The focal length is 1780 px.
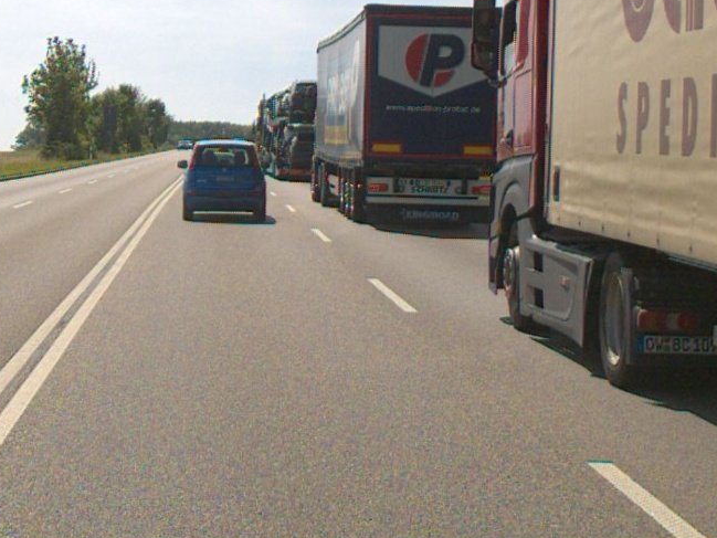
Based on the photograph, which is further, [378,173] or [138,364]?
[378,173]

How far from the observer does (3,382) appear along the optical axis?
446 inches

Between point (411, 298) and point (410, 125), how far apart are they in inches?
583

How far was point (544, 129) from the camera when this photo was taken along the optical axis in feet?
47.6

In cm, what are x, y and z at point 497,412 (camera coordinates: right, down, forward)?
(80, 79, 1069)

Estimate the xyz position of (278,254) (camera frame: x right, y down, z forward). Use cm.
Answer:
(-112, -18, 2502)

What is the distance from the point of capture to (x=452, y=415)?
10.5 m

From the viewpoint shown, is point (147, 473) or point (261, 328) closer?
point (147, 473)

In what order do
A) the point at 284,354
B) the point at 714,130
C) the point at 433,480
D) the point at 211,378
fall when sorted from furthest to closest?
the point at 284,354 > the point at 211,378 > the point at 714,130 > the point at 433,480

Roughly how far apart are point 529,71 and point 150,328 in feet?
12.2

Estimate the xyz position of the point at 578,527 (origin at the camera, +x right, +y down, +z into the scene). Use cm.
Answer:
(89, 101, 760)

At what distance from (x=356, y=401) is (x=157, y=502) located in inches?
132

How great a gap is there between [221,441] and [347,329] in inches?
233

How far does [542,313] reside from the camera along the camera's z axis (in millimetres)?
14338

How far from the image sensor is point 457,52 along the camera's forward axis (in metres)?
32.8

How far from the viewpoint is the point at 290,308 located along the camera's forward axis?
55.5ft

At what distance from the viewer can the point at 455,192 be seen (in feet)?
109

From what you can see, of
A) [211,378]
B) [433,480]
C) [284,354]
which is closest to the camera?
[433,480]

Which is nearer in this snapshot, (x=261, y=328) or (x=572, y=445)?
(x=572, y=445)

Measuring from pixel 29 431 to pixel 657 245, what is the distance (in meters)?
4.00

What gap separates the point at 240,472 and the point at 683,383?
12.4 ft

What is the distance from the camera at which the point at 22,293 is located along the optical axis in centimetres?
1812

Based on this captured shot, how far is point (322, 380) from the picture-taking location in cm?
1181
